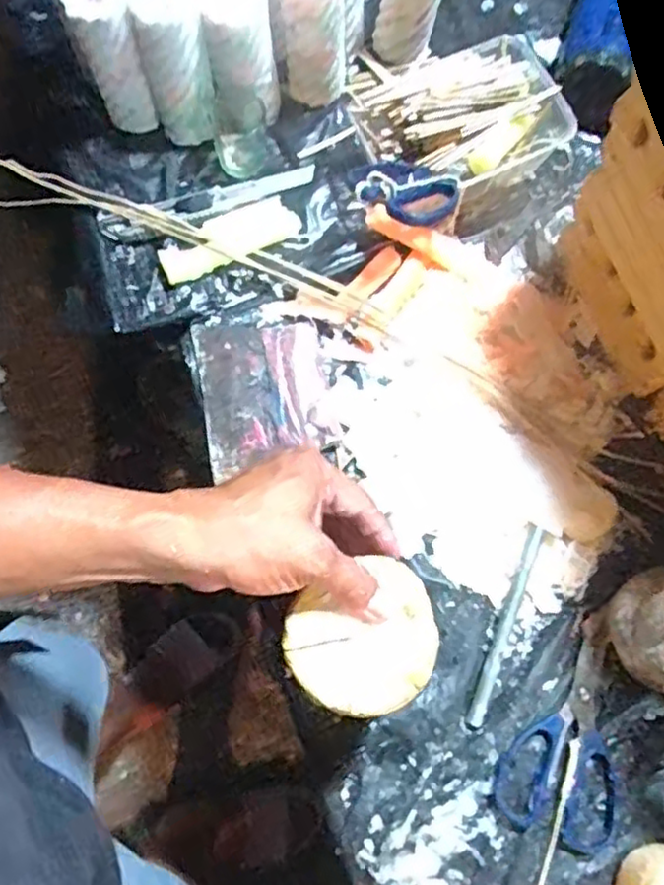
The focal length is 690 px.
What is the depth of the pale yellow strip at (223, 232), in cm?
61.0
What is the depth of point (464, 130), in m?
0.58
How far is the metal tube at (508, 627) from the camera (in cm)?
53.2
